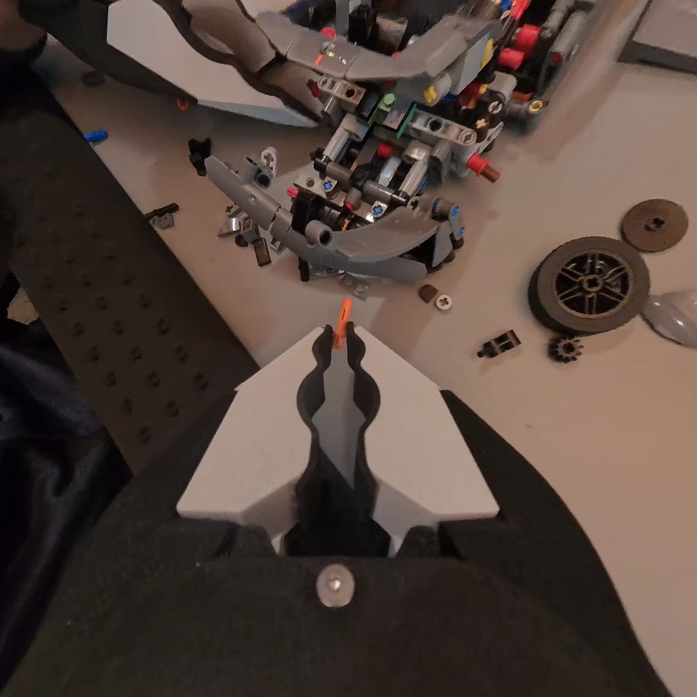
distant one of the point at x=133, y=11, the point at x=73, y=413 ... the point at x=73, y=413
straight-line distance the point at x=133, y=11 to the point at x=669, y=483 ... 31.1 cm
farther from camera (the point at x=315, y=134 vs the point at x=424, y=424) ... the point at x=315, y=134
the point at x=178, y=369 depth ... 18.6 cm
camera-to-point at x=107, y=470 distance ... 20.3 cm
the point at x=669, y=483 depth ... 14.2 cm
